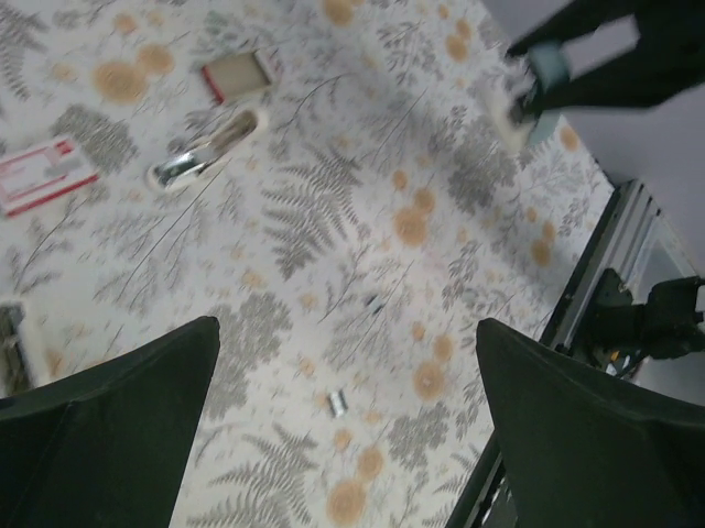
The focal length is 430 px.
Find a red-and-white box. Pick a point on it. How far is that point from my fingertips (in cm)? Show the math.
Where the fingertips would meet: pixel (344, 323), depth: about 14.9 cm
Red-and-white box: pixel (40, 173), depth: about 31.6 cm
Forward = object depth - fingertip depth = 31.6 - 14.9 = 16.7 cm
Right of the fingertips: about -23.1 cm
Down from the fingertips: about -9.1 cm
Distance = sqrt(forward^2 + right^2 + down^2) = sqrt(16.7^2 + (-23.1)^2 + (-9.1)^2) = 29.9 cm
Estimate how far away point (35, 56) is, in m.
0.34
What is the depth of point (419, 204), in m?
0.50
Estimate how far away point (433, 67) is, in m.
0.56
